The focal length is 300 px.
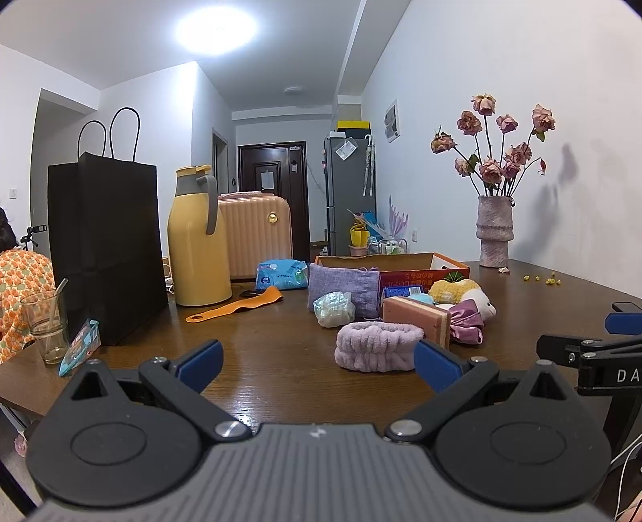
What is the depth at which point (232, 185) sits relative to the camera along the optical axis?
15.123 feet

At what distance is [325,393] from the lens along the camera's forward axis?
0.306 meters

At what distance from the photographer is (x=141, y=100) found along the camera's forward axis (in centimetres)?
252.8

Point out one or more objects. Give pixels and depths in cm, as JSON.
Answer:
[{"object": "pouch", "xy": [343, 282], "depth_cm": 52.6}, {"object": "headband", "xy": [377, 347], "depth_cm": 32.5}]

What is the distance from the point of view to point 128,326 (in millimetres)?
461

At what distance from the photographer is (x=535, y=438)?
0.149ft

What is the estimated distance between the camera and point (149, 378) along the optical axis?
3.03 inches

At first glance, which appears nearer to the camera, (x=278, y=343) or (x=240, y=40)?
(x=278, y=343)

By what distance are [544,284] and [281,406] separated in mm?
751

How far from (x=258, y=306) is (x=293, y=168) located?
462.5cm

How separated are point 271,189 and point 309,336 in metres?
4.748

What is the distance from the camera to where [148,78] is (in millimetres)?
2485

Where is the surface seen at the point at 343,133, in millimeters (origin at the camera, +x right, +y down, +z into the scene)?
(282, -1558, 3239)

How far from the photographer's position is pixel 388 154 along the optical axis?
273.1 centimetres

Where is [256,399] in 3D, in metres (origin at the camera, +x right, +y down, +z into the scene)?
(-0.068, 0.141, 0.296)

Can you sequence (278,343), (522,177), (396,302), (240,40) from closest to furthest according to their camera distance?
(396,302)
(278,343)
(522,177)
(240,40)

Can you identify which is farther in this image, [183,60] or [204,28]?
[183,60]

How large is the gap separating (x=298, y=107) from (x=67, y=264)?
483.4 centimetres
